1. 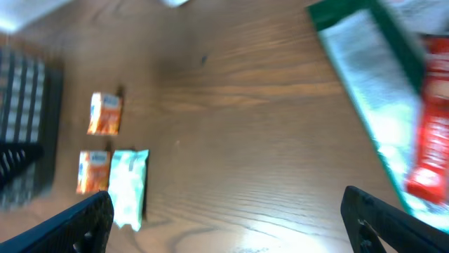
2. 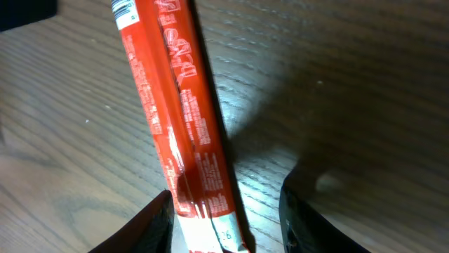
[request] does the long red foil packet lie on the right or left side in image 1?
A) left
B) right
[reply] B
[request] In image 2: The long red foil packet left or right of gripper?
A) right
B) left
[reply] B
